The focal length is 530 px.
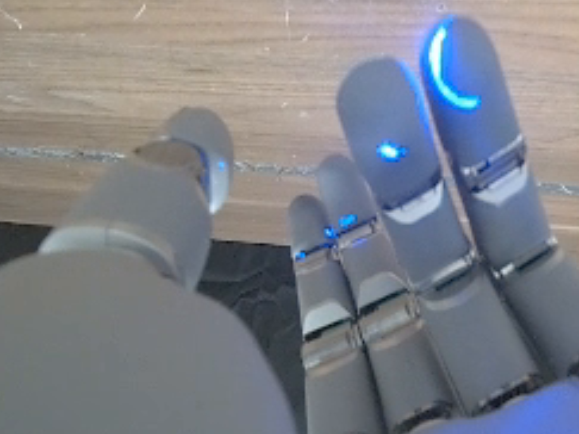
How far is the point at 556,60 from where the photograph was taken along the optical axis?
0.233 m

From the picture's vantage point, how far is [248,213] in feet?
1.878

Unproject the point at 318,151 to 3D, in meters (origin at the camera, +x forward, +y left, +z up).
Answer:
(0.387, -0.023, 0.041)

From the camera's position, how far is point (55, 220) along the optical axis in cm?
75.3

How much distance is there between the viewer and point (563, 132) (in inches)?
11.42

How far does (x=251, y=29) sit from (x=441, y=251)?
186mm

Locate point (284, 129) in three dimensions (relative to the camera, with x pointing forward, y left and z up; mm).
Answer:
(363, -1, 50)

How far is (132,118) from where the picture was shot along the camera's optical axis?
0.392 meters

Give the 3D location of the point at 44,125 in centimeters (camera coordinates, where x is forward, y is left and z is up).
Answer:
(43.5, 16.3, 5.4)

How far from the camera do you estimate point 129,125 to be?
0.405 metres

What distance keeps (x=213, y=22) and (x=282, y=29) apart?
0.031 meters

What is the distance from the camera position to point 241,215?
1.922ft

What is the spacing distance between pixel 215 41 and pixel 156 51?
3.8 centimetres

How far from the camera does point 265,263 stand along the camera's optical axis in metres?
0.699

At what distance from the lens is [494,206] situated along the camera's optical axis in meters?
0.105

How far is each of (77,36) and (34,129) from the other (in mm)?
163
